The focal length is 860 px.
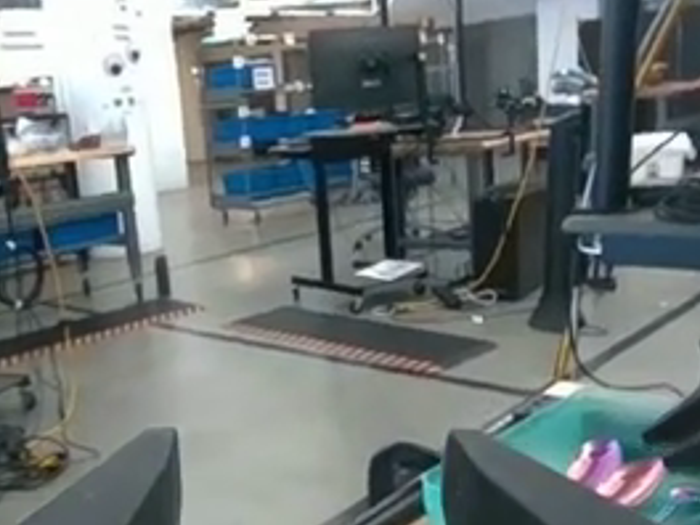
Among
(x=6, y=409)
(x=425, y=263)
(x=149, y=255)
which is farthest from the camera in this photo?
(x=149, y=255)

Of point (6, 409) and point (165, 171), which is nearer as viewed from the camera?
point (6, 409)

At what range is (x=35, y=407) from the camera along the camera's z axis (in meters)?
3.490

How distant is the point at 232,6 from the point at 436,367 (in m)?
3.266

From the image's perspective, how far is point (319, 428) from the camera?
3147mm

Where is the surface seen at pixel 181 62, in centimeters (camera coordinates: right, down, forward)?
(-118.9, -139.3, 598.1)

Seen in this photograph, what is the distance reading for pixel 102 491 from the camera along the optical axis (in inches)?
3.21

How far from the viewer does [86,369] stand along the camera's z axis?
3960 millimetres

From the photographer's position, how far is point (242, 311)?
486.5 cm

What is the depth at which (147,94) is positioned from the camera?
5811 mm

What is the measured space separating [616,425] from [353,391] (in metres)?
2.759

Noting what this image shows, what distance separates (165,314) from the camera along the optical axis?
192.10 inches

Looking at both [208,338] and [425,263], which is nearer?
[208,338]

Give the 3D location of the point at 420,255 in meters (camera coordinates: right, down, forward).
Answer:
(0.400, -0.033, 5.285)

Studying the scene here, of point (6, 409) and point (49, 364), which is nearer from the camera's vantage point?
point (6, 409)

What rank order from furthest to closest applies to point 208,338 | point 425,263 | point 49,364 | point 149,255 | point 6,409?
point 149,255 → point 425,263 → point 208,338 → point 49,364 → point 6,409

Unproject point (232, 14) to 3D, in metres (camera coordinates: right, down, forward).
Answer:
(-0.822, -1.685, 5.904)

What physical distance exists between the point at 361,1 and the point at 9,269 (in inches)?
122.05

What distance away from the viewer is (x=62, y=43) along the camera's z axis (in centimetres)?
547.3

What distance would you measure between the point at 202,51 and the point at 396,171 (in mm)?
1787

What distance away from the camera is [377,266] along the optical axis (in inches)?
195.57

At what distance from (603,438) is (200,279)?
4.961 meters

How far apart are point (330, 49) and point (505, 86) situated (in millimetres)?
1454
